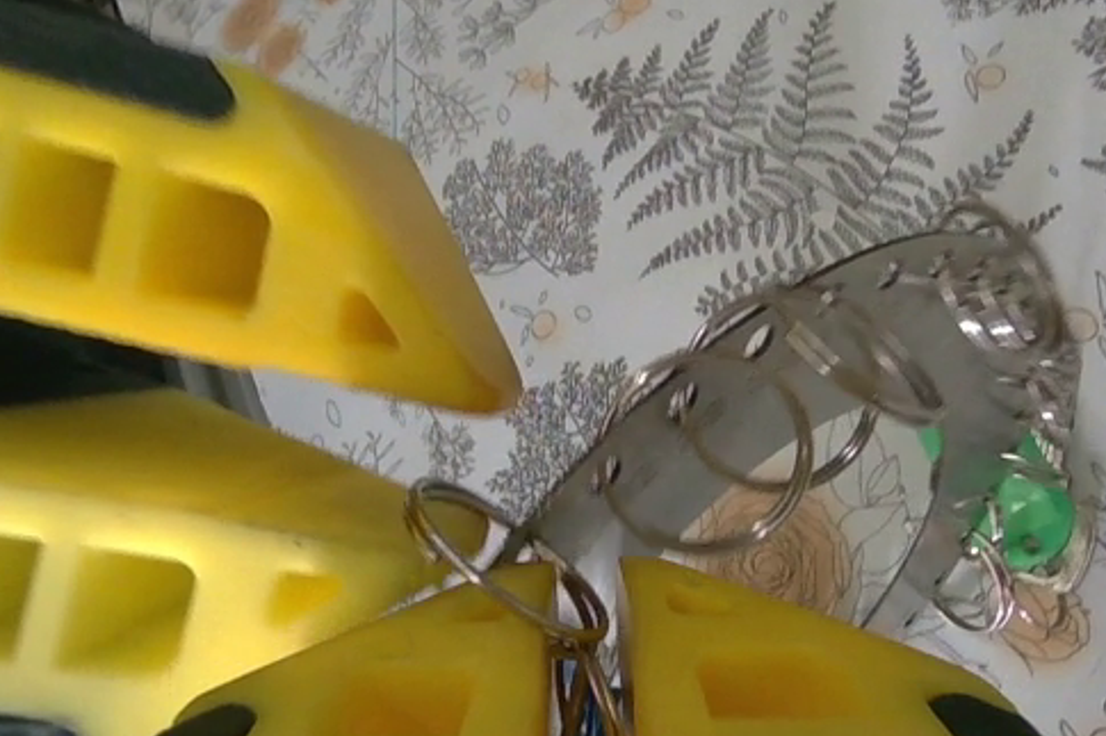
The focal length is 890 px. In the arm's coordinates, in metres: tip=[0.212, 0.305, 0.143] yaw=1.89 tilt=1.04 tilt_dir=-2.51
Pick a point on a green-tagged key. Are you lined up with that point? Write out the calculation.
Green-tagged key: pixel (1038, 513)
Going straight down, the gripper lands at: (859, 689)
Gap right in the picture ≈ 0.044 m
Gap up in the picture ≈ 0.030 m
Picture right, in the arm's axes = (cos(yaw), sin(yaw)) = (cos(1.89), sin(1.89)) = (-0.314, 0.949)
Picture up, in the arm's axes = (-sin(yaw), cos(yaw)) = (-0.949, -0.314)
Move = gap right × picture right + gap up × picture up = 0.044 × (-0.314, 0.949) + 0.030 × (-0.949, -0.314) = (-0.042, 0.032) m
New position = tip + move = (0.212, 0.305) + (-0.042, 0.032) = (0.170, 0.337) m
Distance to move = √((-0.042)² + 0.032²) = 0.053 m
Lined up (within 0.02 m)? 0.053 ≥ 0.02, so no
